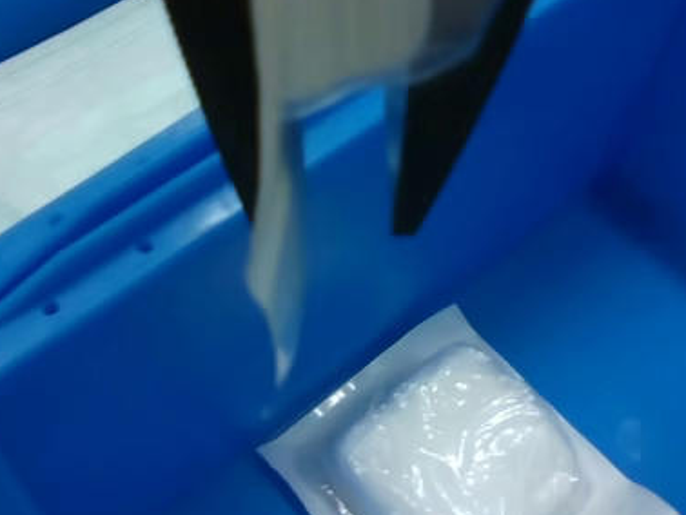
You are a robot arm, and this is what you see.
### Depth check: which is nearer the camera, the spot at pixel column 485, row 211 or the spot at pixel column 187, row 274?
spot at pixel column 187, row 274

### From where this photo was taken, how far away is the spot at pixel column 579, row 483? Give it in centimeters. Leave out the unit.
27.4

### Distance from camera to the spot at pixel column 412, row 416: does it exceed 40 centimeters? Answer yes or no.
no

